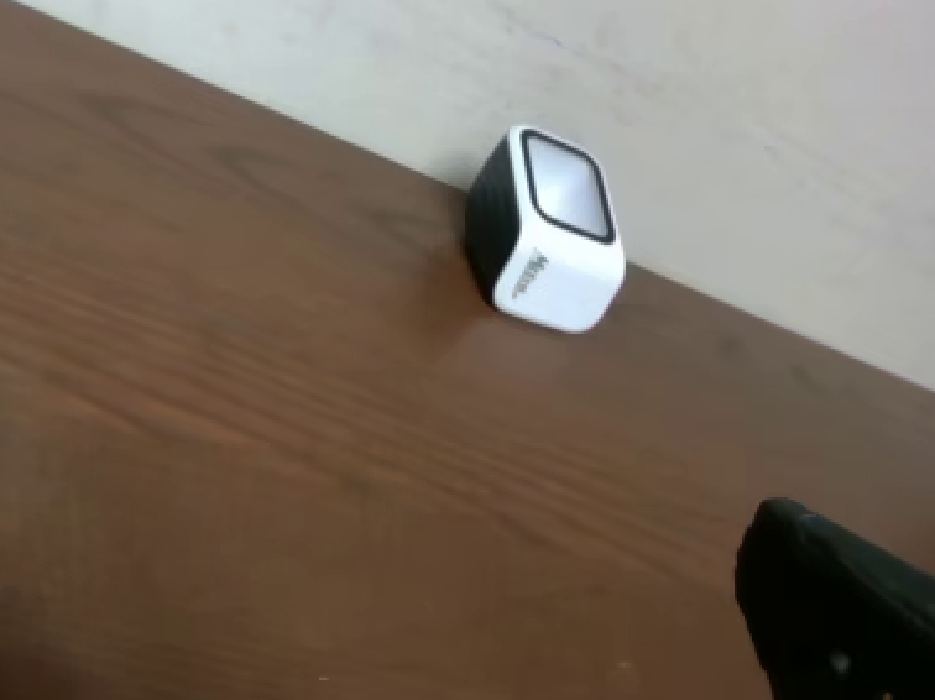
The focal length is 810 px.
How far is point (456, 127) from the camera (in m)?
0.638
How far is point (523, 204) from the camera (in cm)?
51.7
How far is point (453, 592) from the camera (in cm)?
32.5
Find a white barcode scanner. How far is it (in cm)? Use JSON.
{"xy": [542, 246], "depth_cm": 50.7}
